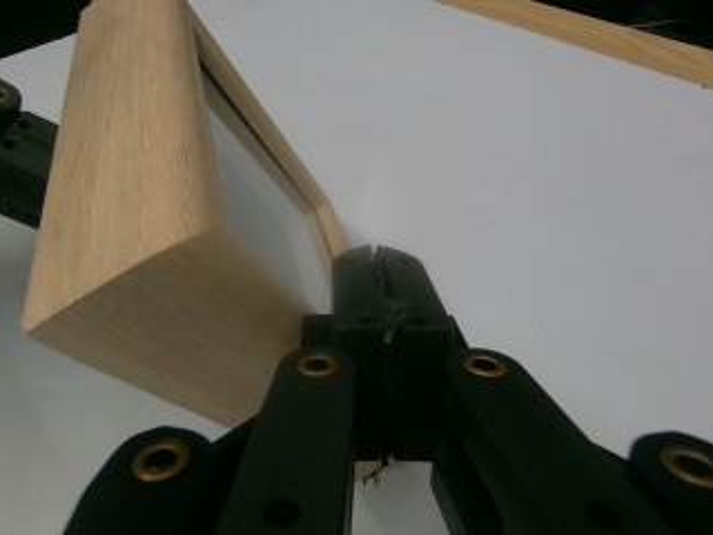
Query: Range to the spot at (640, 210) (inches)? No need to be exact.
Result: roughly 9 inches
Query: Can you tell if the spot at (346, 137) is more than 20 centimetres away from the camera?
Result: yes
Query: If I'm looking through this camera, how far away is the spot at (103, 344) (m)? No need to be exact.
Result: roughly 0.07 metres
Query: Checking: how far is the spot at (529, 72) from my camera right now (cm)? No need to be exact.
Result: roughly 32 centimetres
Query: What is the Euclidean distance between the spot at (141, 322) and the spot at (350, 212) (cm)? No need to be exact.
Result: roughly 18 centimetres
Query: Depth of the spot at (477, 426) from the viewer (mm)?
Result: roughly 63 millimetres
